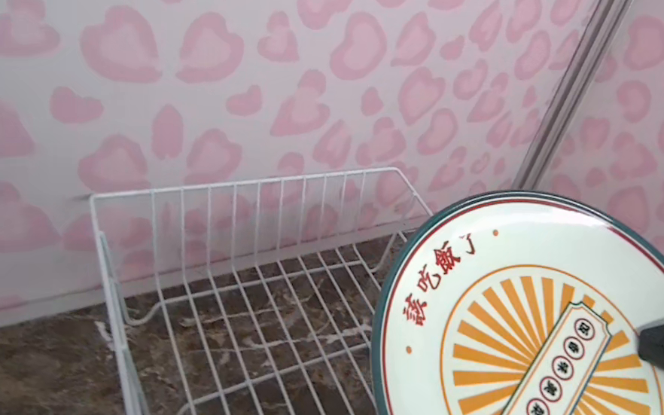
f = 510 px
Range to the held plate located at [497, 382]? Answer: That's 25.6cm.
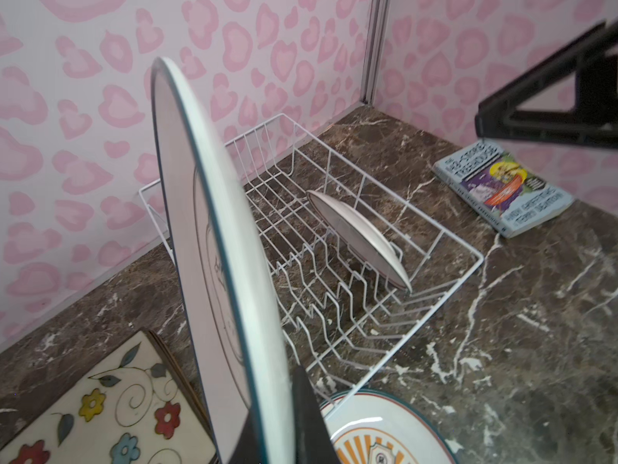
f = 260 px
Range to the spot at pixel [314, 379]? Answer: That's 37.8cm.
